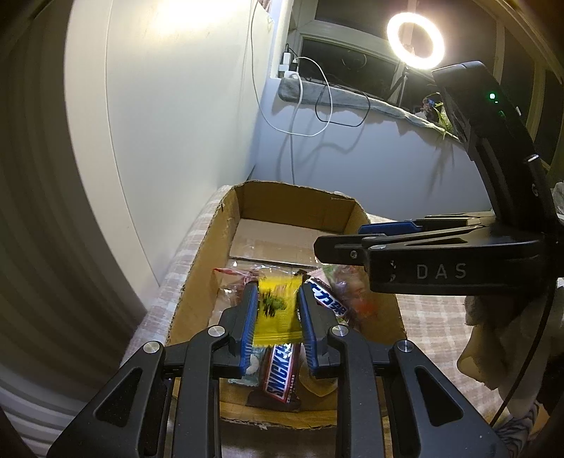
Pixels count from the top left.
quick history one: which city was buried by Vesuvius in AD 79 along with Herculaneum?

Pompeii was buried by that eruption.

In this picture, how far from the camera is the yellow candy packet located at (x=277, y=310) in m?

Approximately 0.115 m

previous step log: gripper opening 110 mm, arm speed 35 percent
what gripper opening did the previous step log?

The previous step logged a gripper opening of 110 mm.

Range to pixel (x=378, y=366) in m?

Approximately 0.063 m

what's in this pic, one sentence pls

A black gripper holds a small yellow packet over an open cardboard box of wrapped snacks.

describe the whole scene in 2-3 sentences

A black gripper marked DAS has a yellow packet between its fingers, above a cardboard box holding wrapped snacks and other packets. The box sits on a checkered cloth beside a pale panel. A lit ring light, loose cables and dark windows are in the background.

